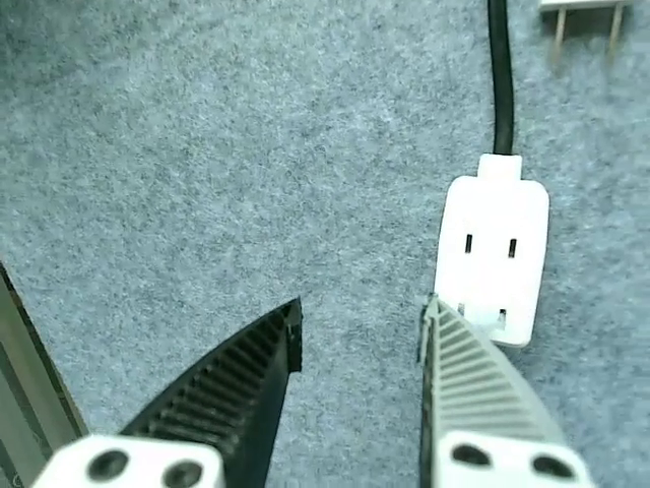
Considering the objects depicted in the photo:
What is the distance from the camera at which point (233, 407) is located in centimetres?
9.1

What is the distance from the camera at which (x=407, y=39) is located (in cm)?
14.2

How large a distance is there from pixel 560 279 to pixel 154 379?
0.197 metres

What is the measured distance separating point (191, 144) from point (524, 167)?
0.406ft

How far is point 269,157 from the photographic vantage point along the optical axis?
0.173 metres

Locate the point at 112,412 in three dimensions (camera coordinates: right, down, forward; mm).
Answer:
(-122, 96, 263)

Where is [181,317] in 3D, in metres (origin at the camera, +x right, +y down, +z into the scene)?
(-0.069, 0.035, 0.218)

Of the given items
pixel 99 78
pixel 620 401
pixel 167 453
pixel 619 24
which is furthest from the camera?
pixel 99 78

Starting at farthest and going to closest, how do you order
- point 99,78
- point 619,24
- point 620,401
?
1. point 99,78
2. point 620,401
3. point 619,24

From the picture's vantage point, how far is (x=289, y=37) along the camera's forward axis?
6.11 inches

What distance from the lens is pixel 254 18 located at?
0.158 metres

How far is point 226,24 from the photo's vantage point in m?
0.162

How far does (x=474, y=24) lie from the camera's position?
5.26 inches

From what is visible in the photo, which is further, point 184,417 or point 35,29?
point 35,29

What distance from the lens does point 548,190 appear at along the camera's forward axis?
0.461ft

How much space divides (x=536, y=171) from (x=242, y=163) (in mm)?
104

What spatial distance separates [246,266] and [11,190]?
0.138 metres

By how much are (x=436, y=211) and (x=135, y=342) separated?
0.169m

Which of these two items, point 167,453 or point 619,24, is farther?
point 619,24

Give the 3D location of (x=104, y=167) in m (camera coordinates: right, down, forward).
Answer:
(-0.099, -0.034, 0.206)

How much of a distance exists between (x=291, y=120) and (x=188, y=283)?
0.092 m

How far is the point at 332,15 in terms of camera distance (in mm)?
148

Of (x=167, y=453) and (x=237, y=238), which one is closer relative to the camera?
(x=167, y=453)
